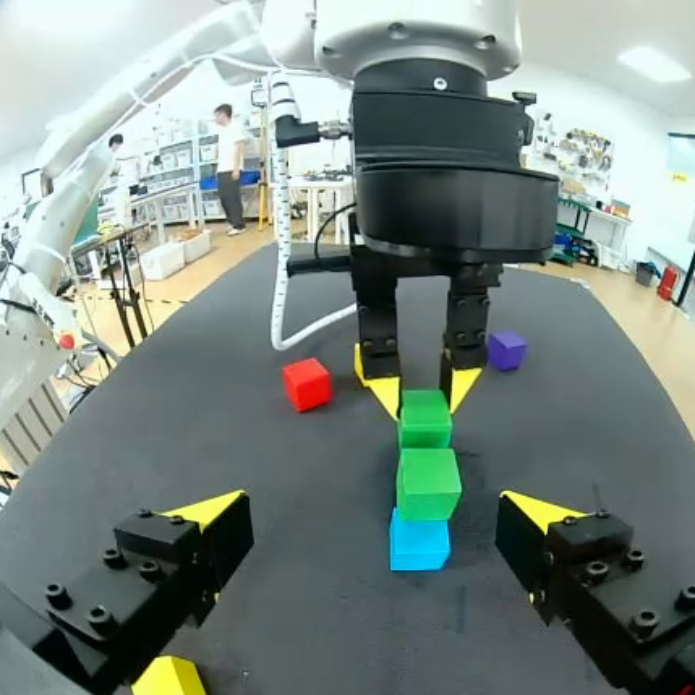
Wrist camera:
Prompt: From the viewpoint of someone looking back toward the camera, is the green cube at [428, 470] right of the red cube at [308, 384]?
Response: No.

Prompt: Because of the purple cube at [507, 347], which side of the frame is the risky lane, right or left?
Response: Right.

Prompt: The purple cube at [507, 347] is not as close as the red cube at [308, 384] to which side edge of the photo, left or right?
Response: Left.

